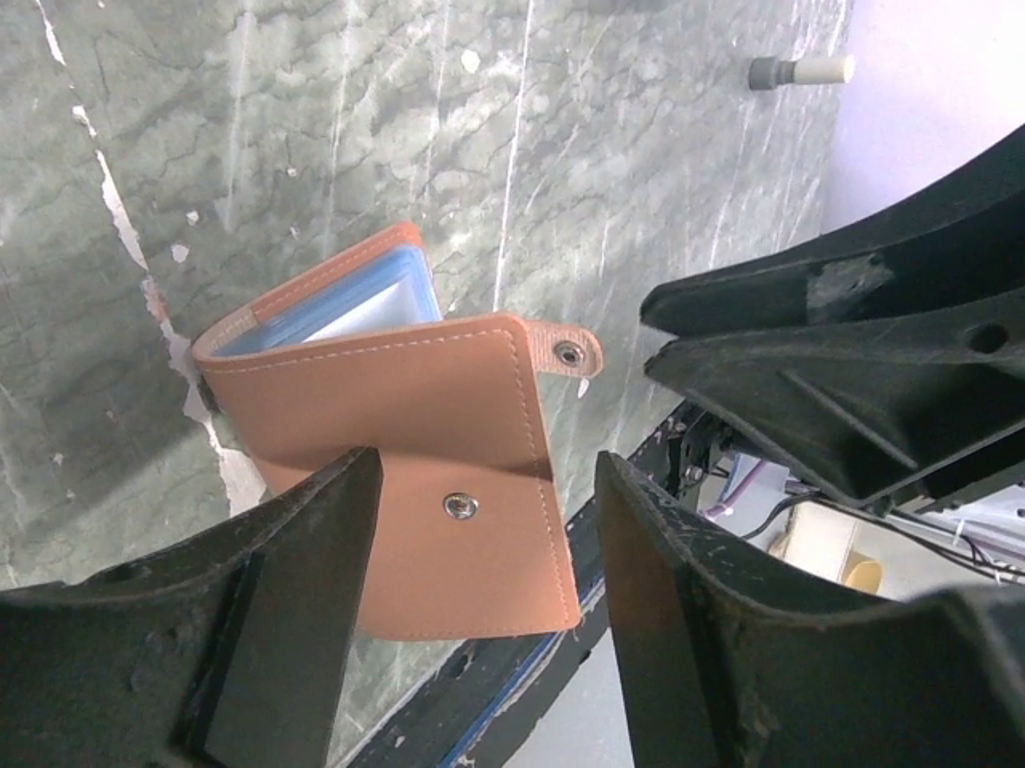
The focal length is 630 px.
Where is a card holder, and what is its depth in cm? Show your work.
Pixel: (471, 551)
Edges: (338, 255), (563, 628)
Size in pixels = sqrt((563 - 338)^2 + (628 - 255)^2) = 436 px
True size ≈ 12.5 cm
Distance = focal length * true size / size in pixels = 630 * 12.5 / 436 = 18.1 cm
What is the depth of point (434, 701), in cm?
27.4
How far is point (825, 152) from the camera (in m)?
0.553
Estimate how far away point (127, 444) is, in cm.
14.5
